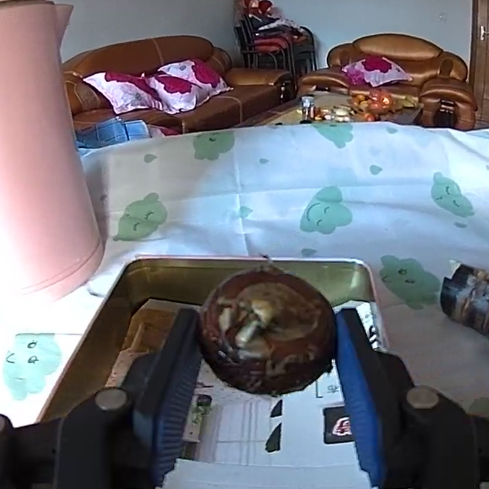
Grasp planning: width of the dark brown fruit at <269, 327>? 3.5 cm wide.
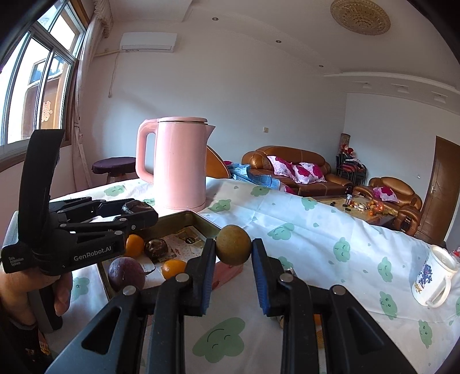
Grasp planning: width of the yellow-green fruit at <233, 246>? 2.3 cm wide.
